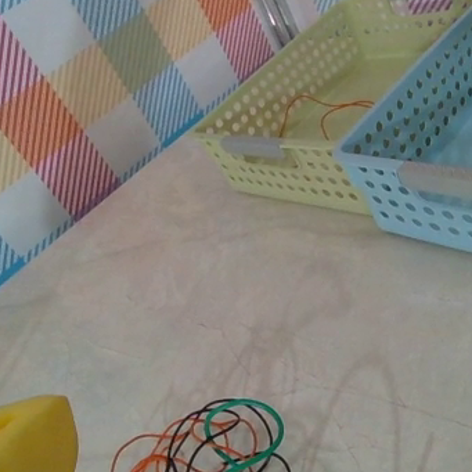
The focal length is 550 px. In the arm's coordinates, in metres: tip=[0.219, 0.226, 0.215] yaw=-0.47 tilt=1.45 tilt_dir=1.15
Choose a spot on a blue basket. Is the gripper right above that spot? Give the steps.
Blue basket: at (446, 146)
Where the gripper would land: below the image
Error right in the image ≈ 0.086 m
Error up in the image ≈ 0.367 m
Image right, in the arm's axes = (cos(yaw), sin(yaw)) = (cos(-0.47), sin(-0.47)) = (0.892, -0.453)
Image up, in the arm's axes = (-sin(yaw), cos(yaw)) = (0.453, 0.892)
Move = error right · image right + error up · image up = 0.086 · (0.892, -0.453) + 0.367 · (0.453, 0.892) = (0.243, 0.288) m
Goal = tip + move = (0.219, 0.226) + (0.243, 0.288) = (0.462, 0.514) m
Length of the move = √(0.243² + 0.288²) = 0.377 m
Lined up (within 0.02 m)? 0.377 ≥ 0.02, so no
